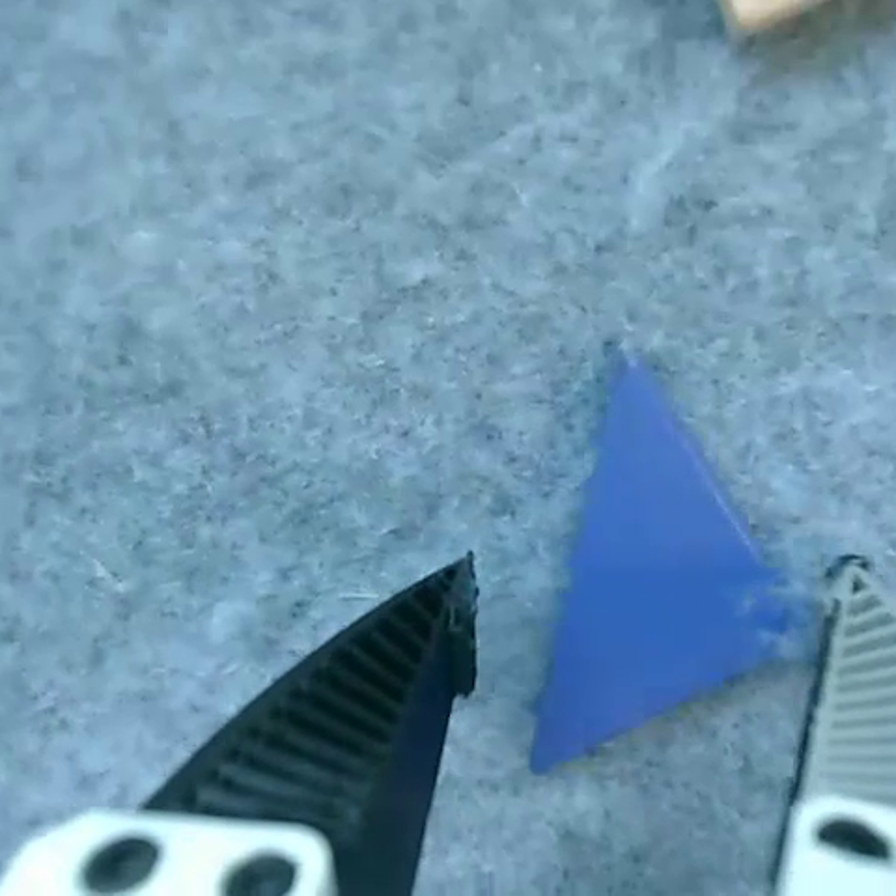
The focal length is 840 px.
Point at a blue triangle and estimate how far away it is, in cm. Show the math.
Position in the image: (646, 581)
Opposite edges: (570, 561), (811, 615)
Span in the image = √((811 − 570)² + (615 − 561)²) = 247 px
True span ≈ 3.5 cm
Depth = focal length × true span / span in the image = 840 × 3.5 / 247 = 11.9 cm
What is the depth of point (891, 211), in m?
0.105
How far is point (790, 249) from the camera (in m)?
0.108
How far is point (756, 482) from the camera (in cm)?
11.7
